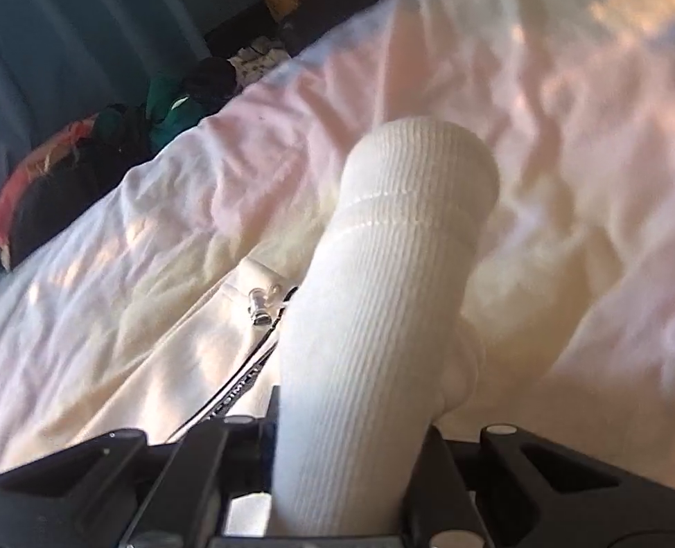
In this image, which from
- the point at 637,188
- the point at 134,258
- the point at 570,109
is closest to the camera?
the point at 637,188

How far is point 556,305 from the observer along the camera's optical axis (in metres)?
0.202

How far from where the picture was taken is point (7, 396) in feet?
1.178

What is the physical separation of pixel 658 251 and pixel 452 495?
0.185 meters

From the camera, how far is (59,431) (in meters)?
0.292

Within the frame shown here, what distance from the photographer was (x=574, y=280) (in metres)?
0.207

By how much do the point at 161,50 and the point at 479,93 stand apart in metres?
1.338

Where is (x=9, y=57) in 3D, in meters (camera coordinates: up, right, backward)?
(0.628, -0.933, -1.167)

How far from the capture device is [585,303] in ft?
0.640

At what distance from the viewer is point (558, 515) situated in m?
0.060

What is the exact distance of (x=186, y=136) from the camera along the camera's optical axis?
0.555m

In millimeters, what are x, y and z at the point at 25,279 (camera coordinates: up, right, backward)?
(-6, -356, -512)

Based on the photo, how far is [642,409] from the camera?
15.0 centimetres

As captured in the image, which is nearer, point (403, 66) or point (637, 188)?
point (637, 188)

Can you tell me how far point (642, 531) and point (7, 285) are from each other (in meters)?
0.651

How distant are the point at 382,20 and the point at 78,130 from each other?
40.79 inches

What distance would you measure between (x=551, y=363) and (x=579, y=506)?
0.429 ft

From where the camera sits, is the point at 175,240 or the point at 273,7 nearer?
the point at 175,240

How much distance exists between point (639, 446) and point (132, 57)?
1584 mm

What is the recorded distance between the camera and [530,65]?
1.176 feet

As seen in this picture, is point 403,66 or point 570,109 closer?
point 570,109

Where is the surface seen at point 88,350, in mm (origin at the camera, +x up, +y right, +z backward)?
(-57, -184, -349)

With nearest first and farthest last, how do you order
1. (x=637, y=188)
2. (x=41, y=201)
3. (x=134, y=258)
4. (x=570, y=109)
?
(x=637, y=188), (x=570, y=109), (x=134, y=258), (x=41, y=201)
